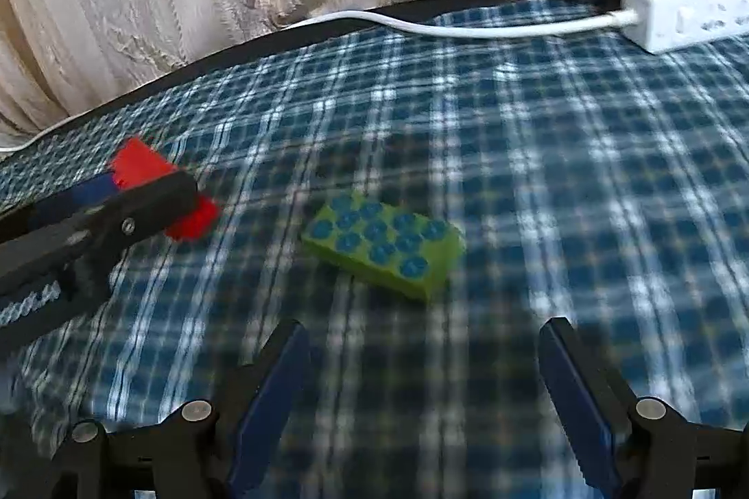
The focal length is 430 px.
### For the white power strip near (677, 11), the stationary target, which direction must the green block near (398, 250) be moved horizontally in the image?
right

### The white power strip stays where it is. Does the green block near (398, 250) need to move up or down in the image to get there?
up

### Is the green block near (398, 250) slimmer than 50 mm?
yes

